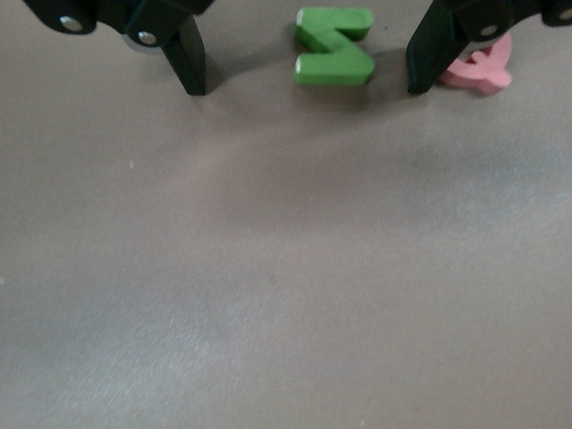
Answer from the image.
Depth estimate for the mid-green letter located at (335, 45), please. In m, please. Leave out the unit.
0.139
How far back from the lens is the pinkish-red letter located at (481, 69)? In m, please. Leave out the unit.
0.139
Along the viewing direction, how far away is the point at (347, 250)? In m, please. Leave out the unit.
0.135
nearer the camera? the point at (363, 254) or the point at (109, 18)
point at (109, 18)
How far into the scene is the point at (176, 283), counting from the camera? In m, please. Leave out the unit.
0.133
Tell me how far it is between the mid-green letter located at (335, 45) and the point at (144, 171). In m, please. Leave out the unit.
0.092
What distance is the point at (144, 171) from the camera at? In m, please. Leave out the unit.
0.138
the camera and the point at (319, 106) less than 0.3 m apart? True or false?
True.
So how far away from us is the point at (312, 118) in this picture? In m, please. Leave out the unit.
0.142
